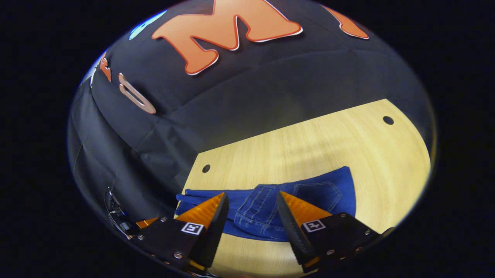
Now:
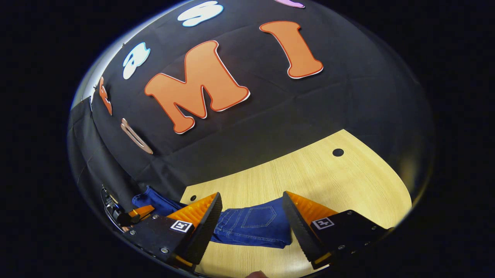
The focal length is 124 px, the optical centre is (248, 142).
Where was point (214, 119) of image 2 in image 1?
[248, 54]
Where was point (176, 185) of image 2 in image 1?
[185, 152]
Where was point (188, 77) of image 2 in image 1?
[216, 8]
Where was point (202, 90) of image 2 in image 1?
[235, 20]
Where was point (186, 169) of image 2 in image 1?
[199, 129]
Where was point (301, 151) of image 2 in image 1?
[346, 115]
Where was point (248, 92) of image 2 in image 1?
[300, 28]
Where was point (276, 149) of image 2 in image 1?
[322, 106]
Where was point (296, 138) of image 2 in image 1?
[345, 96]
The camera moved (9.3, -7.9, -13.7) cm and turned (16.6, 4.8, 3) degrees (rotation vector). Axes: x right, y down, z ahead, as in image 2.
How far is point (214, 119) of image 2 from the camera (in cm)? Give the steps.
Match in image 1: (248, 54)
Lens distortion: too large to triangulate
Depth: about 43.6 cm
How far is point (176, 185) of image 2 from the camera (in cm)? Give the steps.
Match in image 1: (185, 152)
Lens distortion: too large to triangulate
Depth: about 68.6 cm
